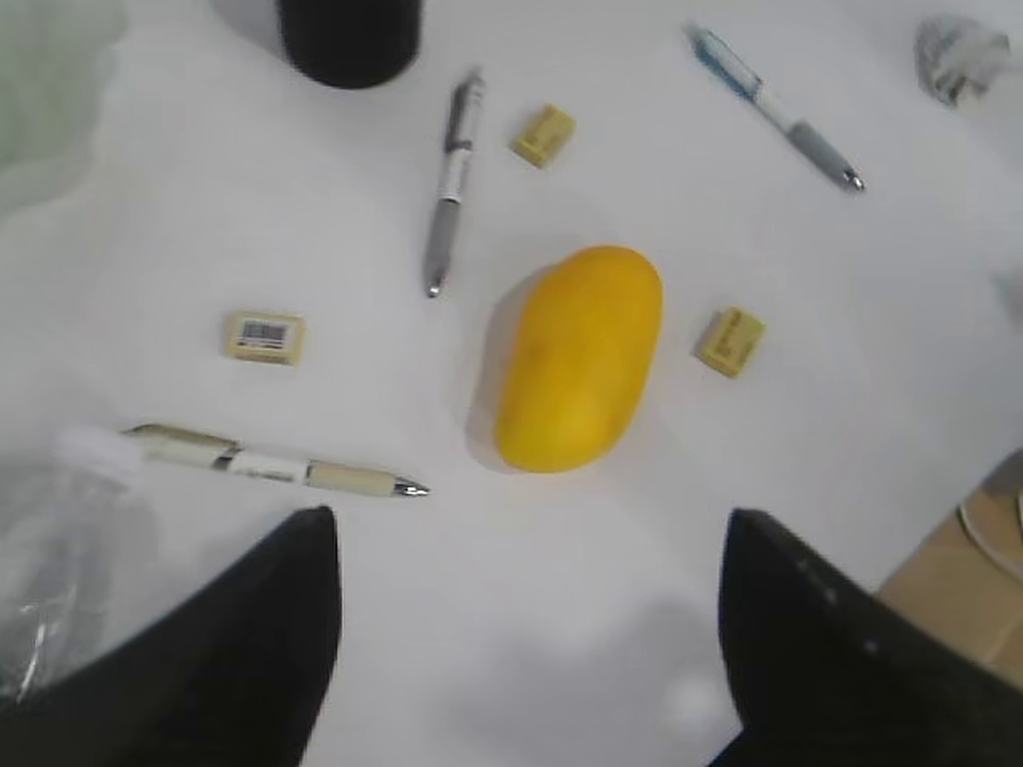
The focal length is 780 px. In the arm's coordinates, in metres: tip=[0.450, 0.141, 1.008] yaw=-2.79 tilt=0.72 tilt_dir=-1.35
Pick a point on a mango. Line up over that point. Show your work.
Mango: pixel (579, 357)
Where the gripper would land: (457, 620)
Offset right in the image ≈ 0.048 m
Offset up in the image ≈ 0.108 m
Image right, in the arm's axes = (cos(yaw), sin(yaw)) = (cos(-2.79), sin(-2.79)) = (-0.939, -0.344)
Image up, in the arm's axes = (-sin(yaw), cos(yaw)) = (0.344, -0.939)
Move = offset right * image right + offset up * image up = 0.048 * (-0.939, -0.344) + 0.108 * (0.344, -0.939) = (-0.008, -0.118) m
New position = tip + move = (0.450, 0.141) + (-0.008, -0.118) = (0.442, 0.023) m
Distance to move = sqrt((-0.008)^2 + (-0.118)^2) = 0.118 m
Lined up already (within 0.02 m)? 0.118 >= 0.02, so no
